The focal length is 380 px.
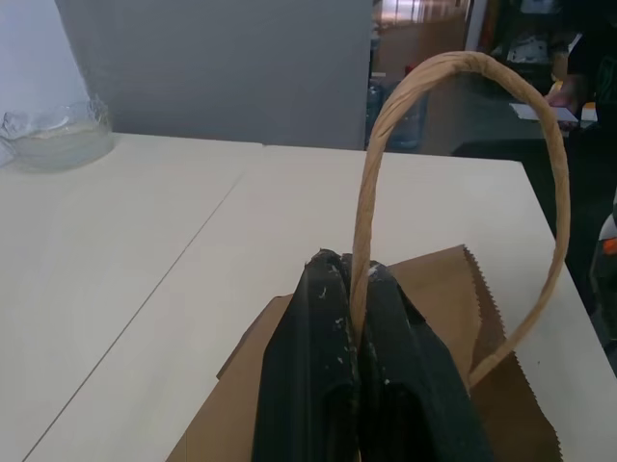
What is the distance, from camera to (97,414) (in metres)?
0.277

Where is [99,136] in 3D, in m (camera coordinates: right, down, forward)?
(-0.347, -0.162, 0.630)

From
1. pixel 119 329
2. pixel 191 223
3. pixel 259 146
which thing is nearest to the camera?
pixel 119 329

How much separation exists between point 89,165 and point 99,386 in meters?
0.441

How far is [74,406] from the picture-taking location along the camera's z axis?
0.927 feet

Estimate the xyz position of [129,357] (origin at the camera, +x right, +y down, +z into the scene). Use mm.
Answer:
(-150, 105, 318)

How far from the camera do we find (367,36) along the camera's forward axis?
24.93 inches

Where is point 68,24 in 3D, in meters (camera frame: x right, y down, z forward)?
(-0.435, -0.381, 0.685)

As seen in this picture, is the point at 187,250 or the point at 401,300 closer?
the point at 401,300

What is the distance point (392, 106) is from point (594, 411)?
11.86 inches

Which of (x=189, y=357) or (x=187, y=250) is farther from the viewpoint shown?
(x=187, y=250)

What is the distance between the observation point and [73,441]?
0.262m

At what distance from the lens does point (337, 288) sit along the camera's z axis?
2.89 inches

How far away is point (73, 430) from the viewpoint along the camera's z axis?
0.268 m

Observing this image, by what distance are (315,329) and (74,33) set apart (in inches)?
33.62

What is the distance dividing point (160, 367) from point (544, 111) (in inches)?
12.38

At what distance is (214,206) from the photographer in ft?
1.641

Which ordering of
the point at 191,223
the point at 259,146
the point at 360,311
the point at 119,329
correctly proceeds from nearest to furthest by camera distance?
1. the point at 360,311
2. the point at 119,329
3. the point at 191,223
4. the point at 259,146

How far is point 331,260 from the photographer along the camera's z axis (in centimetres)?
8.2

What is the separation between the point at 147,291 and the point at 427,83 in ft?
1.216

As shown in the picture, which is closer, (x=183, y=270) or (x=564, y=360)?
(x=564, y=360)

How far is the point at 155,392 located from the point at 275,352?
10.62 inches

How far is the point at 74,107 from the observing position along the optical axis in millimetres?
681
